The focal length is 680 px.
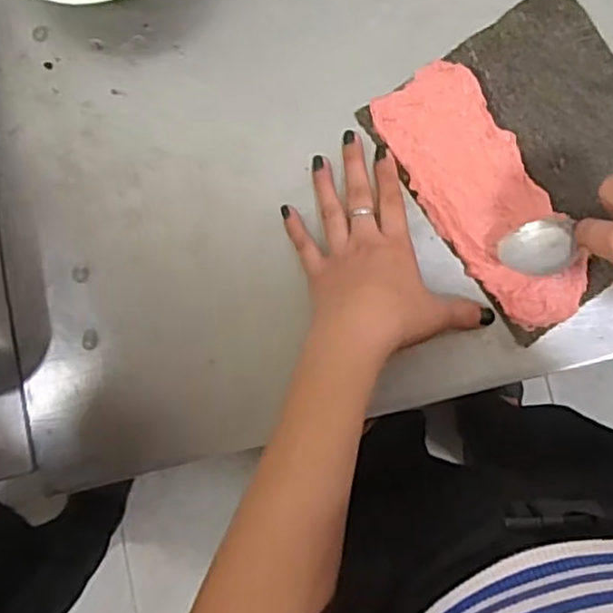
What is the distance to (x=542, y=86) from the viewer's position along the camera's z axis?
17.84 inches

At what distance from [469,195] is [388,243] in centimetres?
7.2

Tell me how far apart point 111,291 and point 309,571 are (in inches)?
9.59

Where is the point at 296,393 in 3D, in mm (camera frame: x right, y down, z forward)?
(-4, 43, 360)

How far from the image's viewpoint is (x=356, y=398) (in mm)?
351

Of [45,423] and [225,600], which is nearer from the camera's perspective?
[225,600]

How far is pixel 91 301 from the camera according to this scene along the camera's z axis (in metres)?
0.485

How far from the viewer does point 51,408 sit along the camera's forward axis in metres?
0.484

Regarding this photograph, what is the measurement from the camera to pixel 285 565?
32.1cm

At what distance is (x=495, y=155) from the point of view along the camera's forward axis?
17.79 inches

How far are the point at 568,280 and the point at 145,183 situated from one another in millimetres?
297

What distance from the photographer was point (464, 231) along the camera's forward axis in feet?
1.493

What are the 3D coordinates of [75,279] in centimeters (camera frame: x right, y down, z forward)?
(-15.3, -2.1, 48.4)

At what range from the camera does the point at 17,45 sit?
49.9cm

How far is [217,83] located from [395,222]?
0.166 m

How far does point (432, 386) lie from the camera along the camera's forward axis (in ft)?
1.501

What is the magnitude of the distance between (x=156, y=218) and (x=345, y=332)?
184mm

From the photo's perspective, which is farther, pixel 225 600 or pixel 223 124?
pixel 223 124

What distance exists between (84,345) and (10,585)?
1.294 feet

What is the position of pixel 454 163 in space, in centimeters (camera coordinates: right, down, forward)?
(10.3, -9.8, 45.5)
